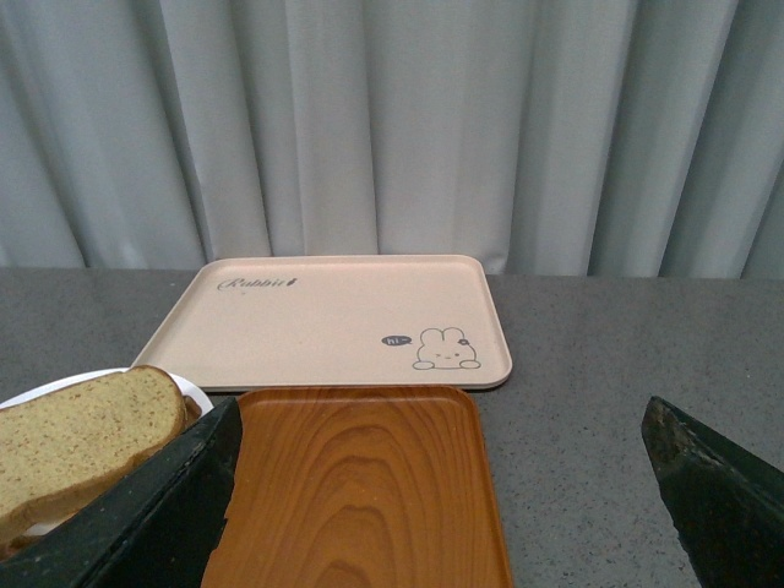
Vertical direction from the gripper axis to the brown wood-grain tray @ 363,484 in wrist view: down
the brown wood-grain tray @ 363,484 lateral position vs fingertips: left: 3.1 centimeters
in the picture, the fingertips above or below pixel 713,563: above
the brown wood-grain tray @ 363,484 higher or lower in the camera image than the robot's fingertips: lower
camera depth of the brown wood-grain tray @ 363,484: 36.7 centimeters
